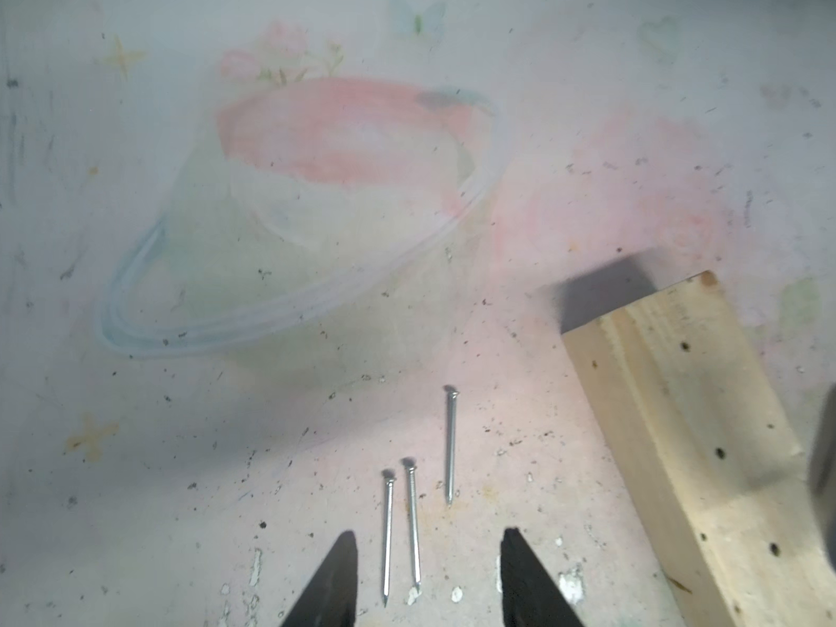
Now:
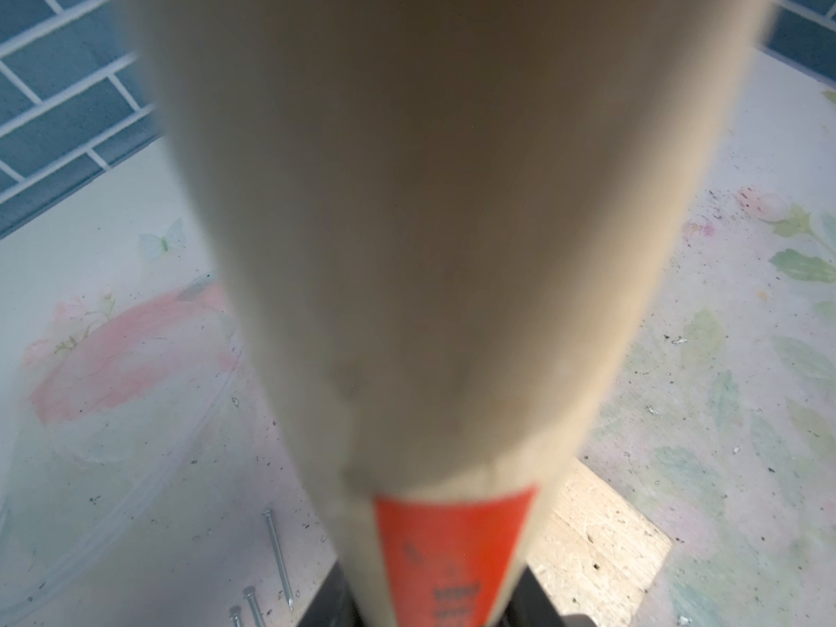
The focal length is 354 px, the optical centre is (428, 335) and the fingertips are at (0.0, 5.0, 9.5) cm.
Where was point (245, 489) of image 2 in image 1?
[433, 355]
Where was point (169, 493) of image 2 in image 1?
[349, 313]
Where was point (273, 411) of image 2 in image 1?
[489, 289]
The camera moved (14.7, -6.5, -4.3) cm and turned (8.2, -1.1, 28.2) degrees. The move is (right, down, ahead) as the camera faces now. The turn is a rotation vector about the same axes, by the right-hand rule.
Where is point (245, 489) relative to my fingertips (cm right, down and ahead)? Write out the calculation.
Match in image 1: (433, 355)
Lens distortion: small
Without the rotation = (433, 355) rotated by (-8.2, 1.1, -28.2) degrees = (461, 398)
Shift in x = 461 - 245 = 216 px
Pixels from centre = 461 - 428 = 33 px
Depth = (focal length * move right - pixels from centre * move ahead) / shift = (354 * 14.7 - 33 * (-4.3)) / 216 = (5203.8 - (-141.9)) / 216 = 5345.7 / 216 = 24.7 cm
Right of the camera: about -12.7 cm
Down from the camera: about 10.0 cm
From the fingertips = (right, down, depth) - fingertips = (-12.7, 10.0, 24.7) - (0.0, 5.0, 9.5) = (-12.7, 5.0, 15.2) cm
Is that point where the fingertips would close? no
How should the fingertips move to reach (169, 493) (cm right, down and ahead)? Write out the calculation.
Match in image 1: (349, 313)
Lens distortion: small
Without the rotation = (349, 313) rotated by (-8.2, 1.1, -28.2) degrees = (366, 400)
Shift in x = 366 - 169 = 197 px
Pixels from centre = 366 - 428 = -62 px
Depth = (focal length * move right - pixels from centre * move ahead) / shift = (354 * 14.7 - (-62) * (-4.3)) / 197 = (5203.8 - 266.6) / 197 = 4937.2 / 197 = 25.1 cm
Right of the camera: about -18.4 cm
Down from the camera: about 10.4 cm
From the fingertips = (right, down, depth) - fingertips = (-18.4, 10.4, 25.1) - (0.0, 5.0, 9.5) = (-18.4, 5.4, 15.6) cm
Is that point where the fingertips would close? no
